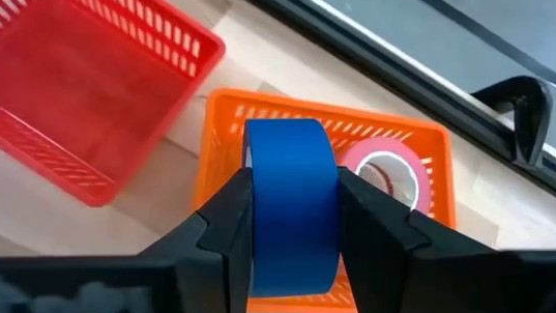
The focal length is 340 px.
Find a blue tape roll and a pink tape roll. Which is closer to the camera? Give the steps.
Blue tape roll: at (288, 154), depth ≈ 9.8 cm
Pink tape roll: at (378, 158), depth ≈ 19.8 cm
Comparison: 9.8 < 19.8
Closer: blue tape roll
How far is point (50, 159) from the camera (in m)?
0.18
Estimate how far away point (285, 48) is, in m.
0.27
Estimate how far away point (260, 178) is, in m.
0.09
